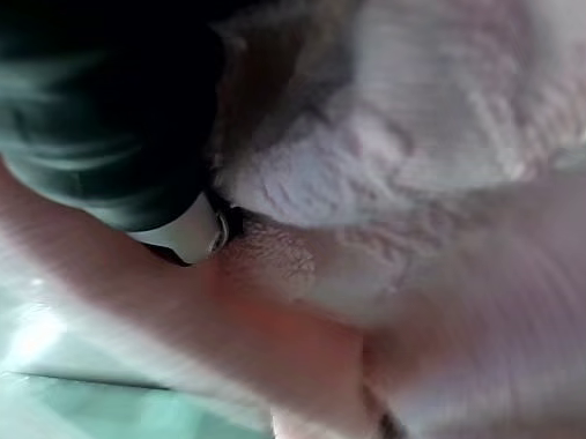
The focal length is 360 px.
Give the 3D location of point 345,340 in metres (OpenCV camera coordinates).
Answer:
(0.020, 0.046, 0.140)

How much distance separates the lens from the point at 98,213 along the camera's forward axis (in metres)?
0.090

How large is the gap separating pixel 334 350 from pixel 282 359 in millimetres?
22

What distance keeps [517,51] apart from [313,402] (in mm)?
122

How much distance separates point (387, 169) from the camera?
0.099 meters

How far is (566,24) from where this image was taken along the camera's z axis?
0.080 meters

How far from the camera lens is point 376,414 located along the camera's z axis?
0.484ft

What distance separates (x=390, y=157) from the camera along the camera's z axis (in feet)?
0.323

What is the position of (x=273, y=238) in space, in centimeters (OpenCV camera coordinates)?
(-0.6, 0.6, 11.1)

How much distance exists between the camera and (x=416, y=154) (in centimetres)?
9.9

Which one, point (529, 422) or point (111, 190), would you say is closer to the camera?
point (111, 190)

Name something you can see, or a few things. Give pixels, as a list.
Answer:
- towel (440,134)

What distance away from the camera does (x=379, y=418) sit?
0.148 m

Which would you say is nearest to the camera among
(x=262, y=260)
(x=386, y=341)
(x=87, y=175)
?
(x=87, y=175)

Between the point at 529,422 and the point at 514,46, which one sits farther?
the point at 529,422

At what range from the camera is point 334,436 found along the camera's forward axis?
14.1cm

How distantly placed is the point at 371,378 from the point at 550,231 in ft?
0.273

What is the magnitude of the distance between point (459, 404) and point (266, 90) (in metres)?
0.133
